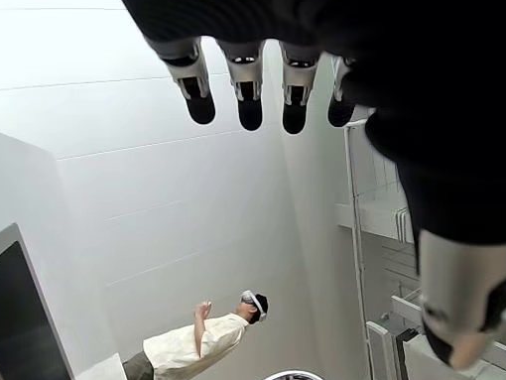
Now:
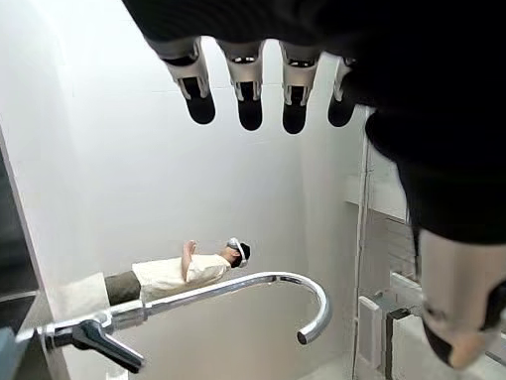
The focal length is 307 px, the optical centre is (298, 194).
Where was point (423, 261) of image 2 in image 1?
on the gripper
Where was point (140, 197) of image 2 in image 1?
[138, 259]
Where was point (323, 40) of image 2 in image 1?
on the gripper
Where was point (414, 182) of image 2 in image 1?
on the gripper
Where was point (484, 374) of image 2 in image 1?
out of view
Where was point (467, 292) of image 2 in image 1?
on the gripper
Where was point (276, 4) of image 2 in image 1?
on the gripper
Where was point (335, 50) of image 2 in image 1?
on the gripper
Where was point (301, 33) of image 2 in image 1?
on the gripper
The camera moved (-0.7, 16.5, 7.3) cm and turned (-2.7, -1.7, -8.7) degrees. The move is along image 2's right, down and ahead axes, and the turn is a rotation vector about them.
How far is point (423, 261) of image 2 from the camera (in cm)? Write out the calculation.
Same point in image 1: it moves with the camera, so can't triangulate
Estimated depth ≈ 8.7 cm
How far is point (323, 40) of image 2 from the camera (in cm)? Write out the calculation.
Same point in image 1: it moves with the camera, so can't triangulate
Estimated depth ≈ 6.8 cm
